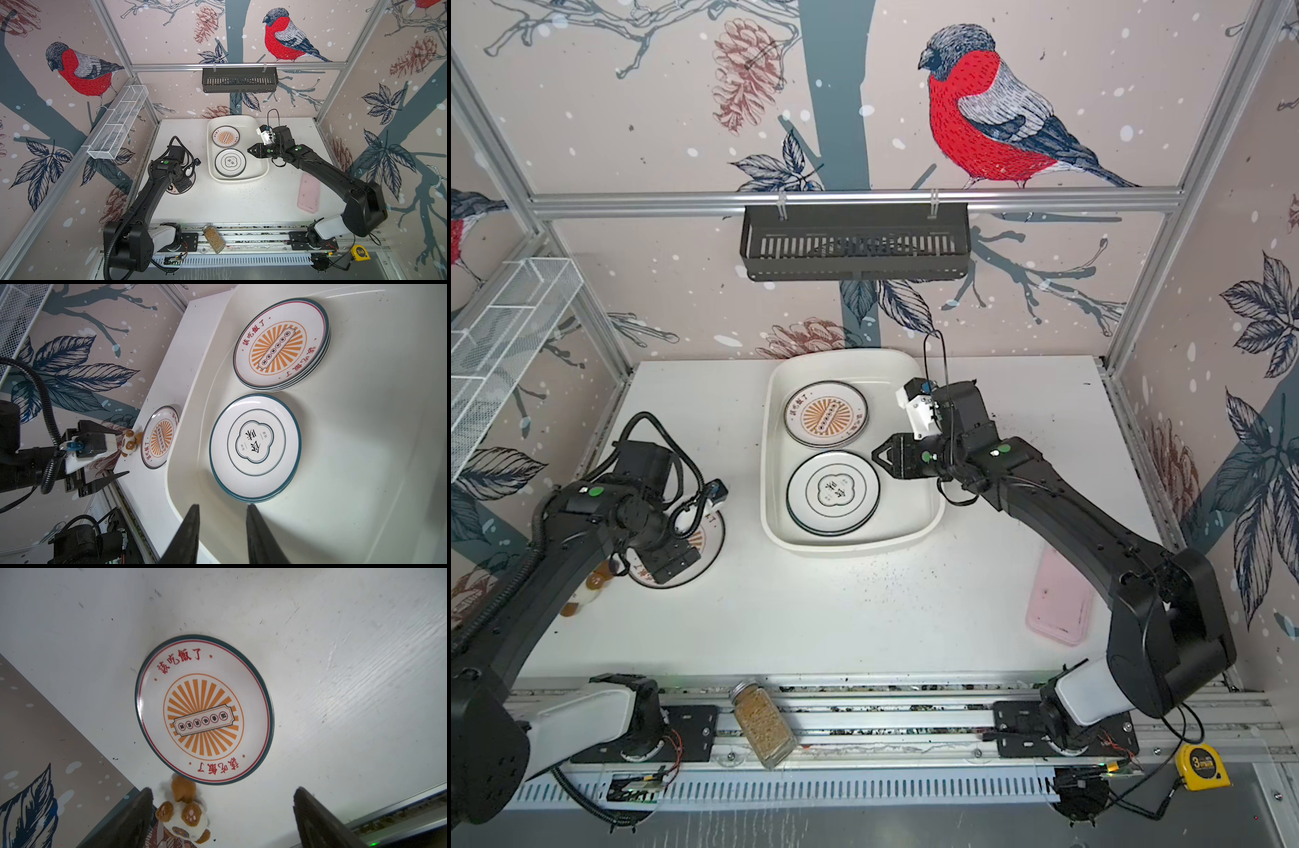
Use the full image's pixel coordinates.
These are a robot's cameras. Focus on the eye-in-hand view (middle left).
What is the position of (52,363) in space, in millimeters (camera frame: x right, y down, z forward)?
(-513, -164, 471)

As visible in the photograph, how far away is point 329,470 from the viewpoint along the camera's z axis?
228 millimetres

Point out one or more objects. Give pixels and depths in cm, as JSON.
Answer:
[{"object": "plastic bin", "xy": [363, 429], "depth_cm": 21.9}]

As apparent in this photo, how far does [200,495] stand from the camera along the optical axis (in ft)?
1.053

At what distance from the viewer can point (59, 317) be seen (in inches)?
17.94

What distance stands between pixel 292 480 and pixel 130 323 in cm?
70.2

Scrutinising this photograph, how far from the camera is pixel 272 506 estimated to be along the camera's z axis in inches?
10.19

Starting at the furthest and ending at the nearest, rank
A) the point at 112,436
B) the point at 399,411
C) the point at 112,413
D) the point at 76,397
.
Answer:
the point at 112,413, the point at 76,397, the point at 112,436, the point at 399,411

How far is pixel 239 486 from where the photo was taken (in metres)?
0.285

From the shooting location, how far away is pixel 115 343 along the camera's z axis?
56.3 centimetres

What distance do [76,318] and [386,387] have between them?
76.5cm

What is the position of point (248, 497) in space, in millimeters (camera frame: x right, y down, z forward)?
(43, 119, 261)

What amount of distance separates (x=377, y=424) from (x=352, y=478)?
0.076 meters

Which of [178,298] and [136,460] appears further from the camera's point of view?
[178,298]

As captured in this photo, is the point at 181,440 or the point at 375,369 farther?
the point at 181,440

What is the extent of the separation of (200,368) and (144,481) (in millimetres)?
369

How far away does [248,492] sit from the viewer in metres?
0.269

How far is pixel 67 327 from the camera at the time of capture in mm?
472
